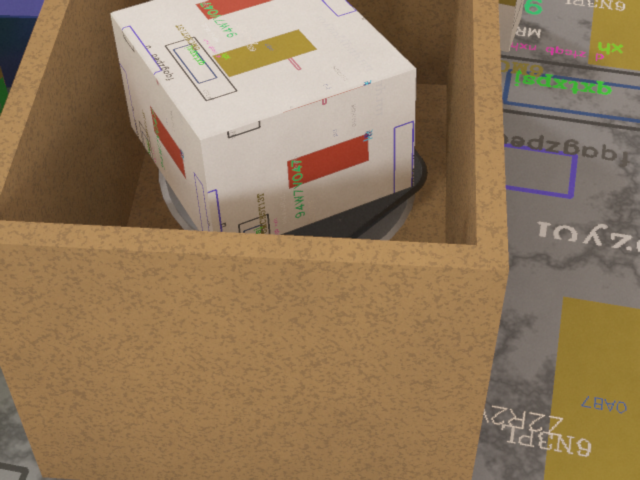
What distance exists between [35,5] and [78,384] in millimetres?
298

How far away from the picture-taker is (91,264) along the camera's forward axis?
0.422 metres

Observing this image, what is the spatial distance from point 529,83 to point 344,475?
31.4 centimetres

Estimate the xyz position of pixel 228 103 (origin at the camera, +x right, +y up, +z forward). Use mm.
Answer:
(-35, 52, 442)

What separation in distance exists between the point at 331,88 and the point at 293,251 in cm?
7.2

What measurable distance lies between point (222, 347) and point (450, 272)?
10.1 centimetres

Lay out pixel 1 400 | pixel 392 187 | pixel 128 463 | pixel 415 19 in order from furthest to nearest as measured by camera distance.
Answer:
1. pixel 415 19
2. pixel 1 400
3. pixel 128 463
4. pixel 392 187

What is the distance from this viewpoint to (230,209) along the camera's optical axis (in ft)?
1.494

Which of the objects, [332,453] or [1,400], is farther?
[1,400]

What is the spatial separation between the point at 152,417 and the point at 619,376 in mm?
238

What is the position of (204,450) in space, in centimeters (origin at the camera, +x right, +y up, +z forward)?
(-5.2, -9.4, 51.6)

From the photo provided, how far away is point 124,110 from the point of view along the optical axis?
62.6 cm

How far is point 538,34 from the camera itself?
759 millimetres

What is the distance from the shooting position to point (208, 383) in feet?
1.559

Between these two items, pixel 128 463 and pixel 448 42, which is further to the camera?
pixel 448 42

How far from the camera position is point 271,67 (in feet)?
1.504

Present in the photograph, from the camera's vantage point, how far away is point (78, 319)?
0.449 metres

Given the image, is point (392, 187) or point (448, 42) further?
point (448, 42)

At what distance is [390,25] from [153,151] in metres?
0.233

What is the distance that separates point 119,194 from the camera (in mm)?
625

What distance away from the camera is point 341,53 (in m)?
0.464

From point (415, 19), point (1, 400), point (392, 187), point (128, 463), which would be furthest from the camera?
point (415, 19)

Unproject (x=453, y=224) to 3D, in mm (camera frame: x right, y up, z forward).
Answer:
(66, 8, 568)
